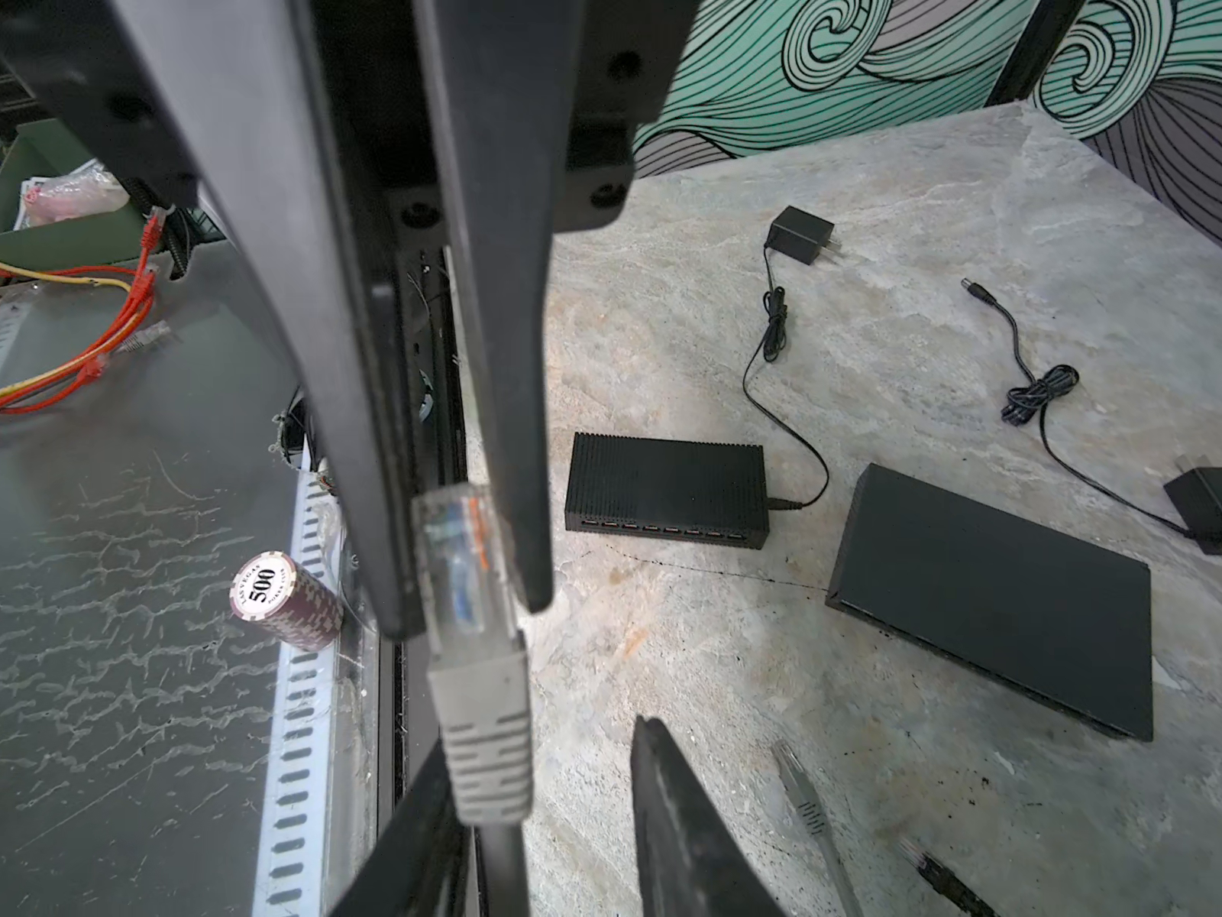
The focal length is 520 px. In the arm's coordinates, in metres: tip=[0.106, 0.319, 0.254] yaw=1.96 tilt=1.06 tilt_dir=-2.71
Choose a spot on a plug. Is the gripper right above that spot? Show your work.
Plug: pixel (458, 548)
Spot straight below the gripper: (544, 745)
Offset right in the picture ≈ -0.007 m
Offset up in the picture ≈ 0.016 m
Picture right, in the arm's axes = (cos(yaw), sin(yaw)) = (cos(1.96), sin(1.96)) = (-0.379, 0.925)
Picture up, in the arm's axes = (-sin(yaw), cos(yaw)) = (-0.925, -0.379)
Move = offset right * picture right + offset up * picture up = -0.007 * (-0.379, 0.925) + 0.016 * (-0.925, -0.379) = (-0.012, -0.013) m
New position = tip + move = (0.106, 0.319) + (-0.012, -0.013) = (0.094, 0.306) m
Length of the move = sqrt((-0.012)^2 + (-0.013)^2) = 0.018 m
Lined up (within 0.02 m)? 0.018 < 0.02, so yes
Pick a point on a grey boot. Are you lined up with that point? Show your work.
Grey boot: pixel (486, 730)
Spot straight below the gripper: (544, 745)
Offset right in the picture ≈ -0.005 m
Offset up in the picture ≈ -0.002 m
Picture right, in the arm's axes = (cos(yaw), sin(yaw)) = (cos(1.96), sin(1.96)) = (-0.379, 0.925)
Picture up, in the arm's axes = (-sin(yaw), cos(yaw)) = (-0.925, -0.379)
Move = offset right * picture right + offset up * picture up = -0.005 * (-0.379, 0.925) + (-0.002) * (-0.925, -0.379) = (0.004, -0.004) m
New position = tip + move = (0.106, 0.319) + (0.004, -0.004) = (0.110, 0.315) m
Length of the move = sqrt(0.004^2 + (-0.004)^2) = 0.006 m
Lined up (within 0.02 m)? 0.006 < 0.02, so yes
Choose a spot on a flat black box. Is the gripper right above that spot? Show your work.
Flat black box: pixel (986, 603)
Spot straight below the gripper: (544, 745)
Offset right in the picture ≈ 0.251 m
Offset up in the picture ≈ 0.090 m
Picture right, in the arm's axes = (cos(yaw), sin(yaw)) = (cos(1.96), sin(1.96)) = (-0.379, 0.925)
Picture up, in the arm's axes = (-sin(yaw), cos(yaw)) = (-0.925, -0.379)
Move = offset right * picture right + offset up * picture up = 0.251 * (-0.379, 0.925) + 0.090 * (-0.925, -0.379) = (-0.178, 0.198) m
New position = tip + move = (0.106, 0.319) + (-0.178, 0.198) = (-0.072, 0.517) m
Length of the move = sqrt((-0.178)^2 + 0.198^2) = 0.266 m
Lined up (within 0.02 m)? 0.266 >= 0.02, so no
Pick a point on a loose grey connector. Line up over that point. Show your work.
Loose grey connector: pixel (800, 785)
Spot straight below the gripper: (544, 745)
Offset right in the picture ≈ 0.127 m
Offset up in the picture ≈ 0.003 m
Picture right, in the arm's axes = (cos(yaw), sin(yaw)) = (cos(1.96), sin(1.96)) = (-0.379, 0.925)
Picture up, in the arm's axes = (-sin(yaw), cos(yaw)) = (-0.925, -0.379)
Move = offset right * picture right + offset up * picture up = 0.127 * (-0.379, 0.925) + 0.003 * (-0.925, -0.379) = (-0.051, 0.116) m
New position = tip + move = (0.106, 0.319) + (-0.051, 0.116) = (0.055, 0.435) m
Length of the move = sqrt((-0.051)^2 + 0.116^2) = 0.127 m
Lined up already (within 0.02 m)? 0.127 >= 0.02, so no
